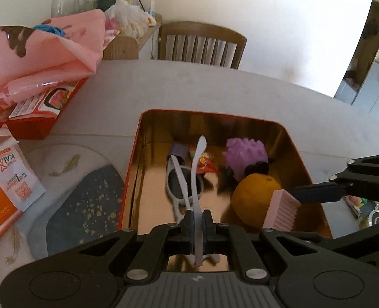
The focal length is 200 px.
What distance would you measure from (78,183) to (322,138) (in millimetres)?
439

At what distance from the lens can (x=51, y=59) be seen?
6.54 inches

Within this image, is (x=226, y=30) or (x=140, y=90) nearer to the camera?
(x=140, y=90)

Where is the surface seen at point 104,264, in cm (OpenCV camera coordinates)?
(-3.1, 3.8, 5.9)

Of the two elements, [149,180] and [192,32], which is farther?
[192,32]

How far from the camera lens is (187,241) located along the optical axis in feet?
0.32

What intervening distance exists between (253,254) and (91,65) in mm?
222

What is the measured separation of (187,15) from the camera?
899mm

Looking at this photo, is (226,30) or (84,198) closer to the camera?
(84,198)

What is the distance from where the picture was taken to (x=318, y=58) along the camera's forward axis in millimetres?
1032

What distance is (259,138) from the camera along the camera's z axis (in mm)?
263

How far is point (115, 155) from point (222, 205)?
0.500 feet

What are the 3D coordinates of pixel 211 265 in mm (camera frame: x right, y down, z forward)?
(20, 105, 171)

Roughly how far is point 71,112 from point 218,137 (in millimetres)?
260

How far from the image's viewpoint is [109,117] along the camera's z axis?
0.31m

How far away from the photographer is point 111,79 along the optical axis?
0.41 meters

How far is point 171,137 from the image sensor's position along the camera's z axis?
0.26 meters
